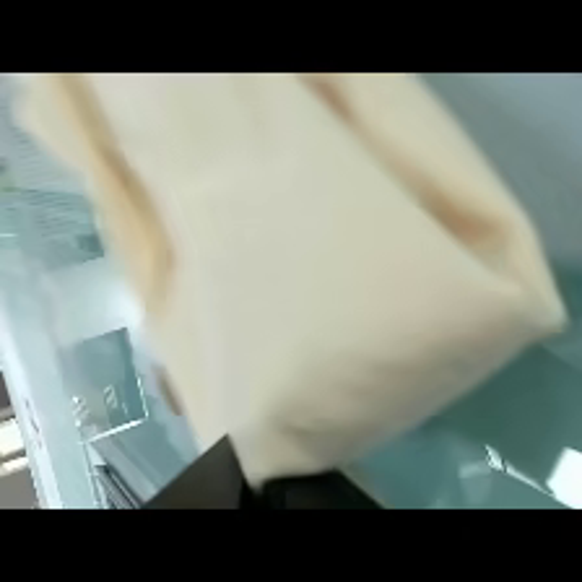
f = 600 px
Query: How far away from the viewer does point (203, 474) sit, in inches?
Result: 5.8 inches
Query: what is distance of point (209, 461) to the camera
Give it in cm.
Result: 15.7 centimeters
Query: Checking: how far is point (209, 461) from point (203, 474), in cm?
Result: 0.9 centimeters
